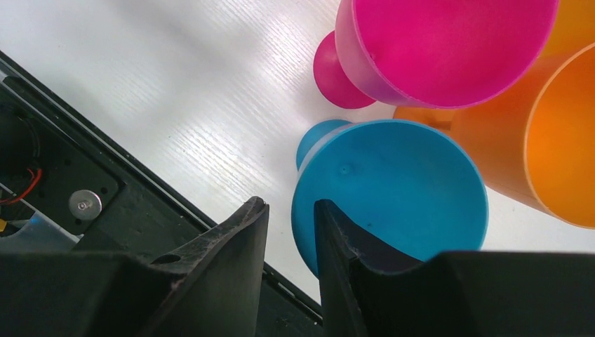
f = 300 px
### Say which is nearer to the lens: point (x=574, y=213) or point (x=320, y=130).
point (x=574, y=213)

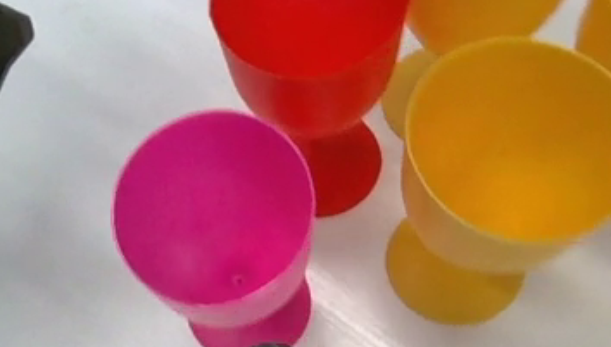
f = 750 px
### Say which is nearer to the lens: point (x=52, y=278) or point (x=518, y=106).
point (x=518, y=106)

